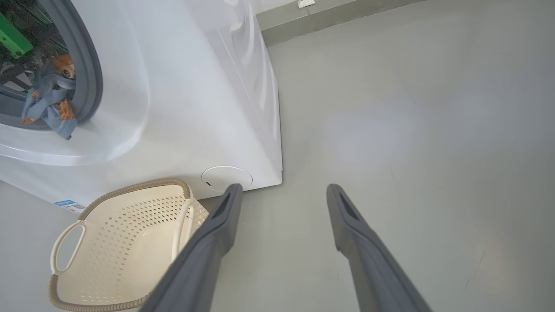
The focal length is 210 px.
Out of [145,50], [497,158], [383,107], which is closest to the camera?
[145,50]

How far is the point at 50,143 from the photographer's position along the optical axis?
1.226 ft

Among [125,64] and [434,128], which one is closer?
[125,64]

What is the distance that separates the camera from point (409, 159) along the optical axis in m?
0.45

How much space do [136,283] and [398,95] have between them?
2.614 feet

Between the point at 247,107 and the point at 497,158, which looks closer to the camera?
the point at 247,107

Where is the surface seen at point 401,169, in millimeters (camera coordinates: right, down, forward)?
(259, 28, 444)

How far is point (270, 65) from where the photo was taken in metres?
0.64

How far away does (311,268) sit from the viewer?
15.09 inches

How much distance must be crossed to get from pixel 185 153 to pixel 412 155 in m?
0.47

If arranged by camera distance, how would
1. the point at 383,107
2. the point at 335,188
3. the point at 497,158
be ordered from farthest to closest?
1. the point at 383,107
2. the point at 497,158
3. the point at 335,188

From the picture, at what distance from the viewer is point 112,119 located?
0.34 m

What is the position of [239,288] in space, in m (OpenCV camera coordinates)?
(-0.074, 0.253, 0.400)

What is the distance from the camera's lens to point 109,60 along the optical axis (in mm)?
265

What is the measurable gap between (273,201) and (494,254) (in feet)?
1.29

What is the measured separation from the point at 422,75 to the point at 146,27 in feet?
2.17

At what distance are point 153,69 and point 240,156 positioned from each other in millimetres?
203

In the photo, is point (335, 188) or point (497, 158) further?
point (497, 158)

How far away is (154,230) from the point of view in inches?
21.39

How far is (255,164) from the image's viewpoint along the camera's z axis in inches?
17.08

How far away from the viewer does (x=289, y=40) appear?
3.015ft

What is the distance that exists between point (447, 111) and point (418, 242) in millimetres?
330

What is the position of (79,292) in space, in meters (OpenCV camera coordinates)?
(-0.390, 0.268, 0.392)
